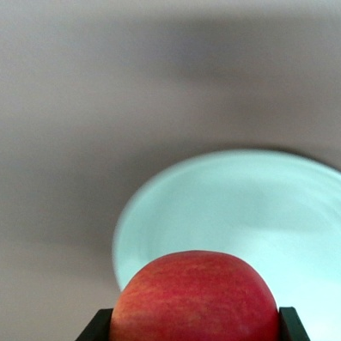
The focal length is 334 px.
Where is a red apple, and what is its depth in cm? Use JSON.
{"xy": [194, 331], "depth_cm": 12.6}
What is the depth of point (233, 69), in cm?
20.5
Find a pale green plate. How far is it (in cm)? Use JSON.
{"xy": [313, 223], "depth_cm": 23.7}
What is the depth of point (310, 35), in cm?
18.9
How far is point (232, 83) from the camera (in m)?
0.209
